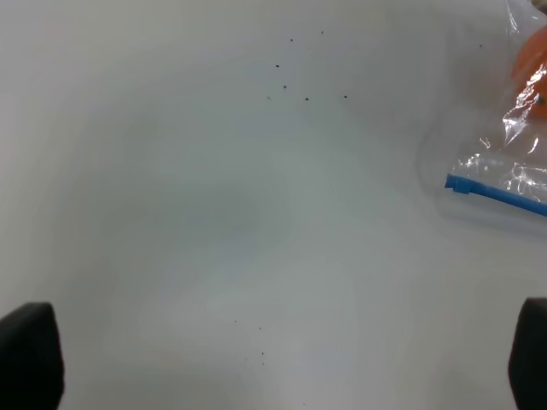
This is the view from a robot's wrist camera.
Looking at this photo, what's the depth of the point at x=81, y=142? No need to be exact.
18 inches
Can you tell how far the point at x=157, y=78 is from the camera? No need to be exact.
19 inches
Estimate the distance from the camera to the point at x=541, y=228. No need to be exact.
17 inches
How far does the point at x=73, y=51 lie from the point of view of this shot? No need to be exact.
20 inches
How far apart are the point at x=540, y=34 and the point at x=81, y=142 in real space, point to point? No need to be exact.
16 inches
